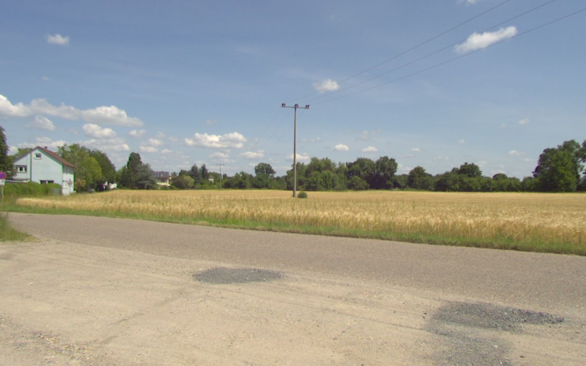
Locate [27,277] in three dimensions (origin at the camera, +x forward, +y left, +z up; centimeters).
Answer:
(756, 436, -150)

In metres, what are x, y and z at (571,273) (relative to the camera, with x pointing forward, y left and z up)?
(7.02, -4.36, -1.37)

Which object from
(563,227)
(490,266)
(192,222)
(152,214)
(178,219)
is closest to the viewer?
(490,266)

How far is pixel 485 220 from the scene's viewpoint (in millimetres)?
11948

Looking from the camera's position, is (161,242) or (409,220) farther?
(409,220)

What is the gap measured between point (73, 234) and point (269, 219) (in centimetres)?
631

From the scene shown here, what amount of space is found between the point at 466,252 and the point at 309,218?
253 inches

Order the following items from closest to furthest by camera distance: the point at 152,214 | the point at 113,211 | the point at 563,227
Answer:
the point at 563,227 → the point at 152,214 → the point at 113,211

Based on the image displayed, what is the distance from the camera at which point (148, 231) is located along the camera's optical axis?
13771 mm

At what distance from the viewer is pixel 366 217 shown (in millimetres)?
14394

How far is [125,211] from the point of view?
22.5 metres

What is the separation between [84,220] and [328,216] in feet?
32.7

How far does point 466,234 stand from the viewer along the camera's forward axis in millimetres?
12122

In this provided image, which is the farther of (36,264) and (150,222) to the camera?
(150,222)

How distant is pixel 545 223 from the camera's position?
11066 millimetres

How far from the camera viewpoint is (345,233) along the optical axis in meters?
12.4

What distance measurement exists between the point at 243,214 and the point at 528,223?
381 inches

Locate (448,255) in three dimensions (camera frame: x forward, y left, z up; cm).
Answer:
(905, -313, -141)

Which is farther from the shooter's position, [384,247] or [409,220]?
[409,220]

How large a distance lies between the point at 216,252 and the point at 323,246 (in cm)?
246

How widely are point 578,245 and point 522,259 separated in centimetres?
208

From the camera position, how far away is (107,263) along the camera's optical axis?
879 cm

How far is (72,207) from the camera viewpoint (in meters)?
26.0
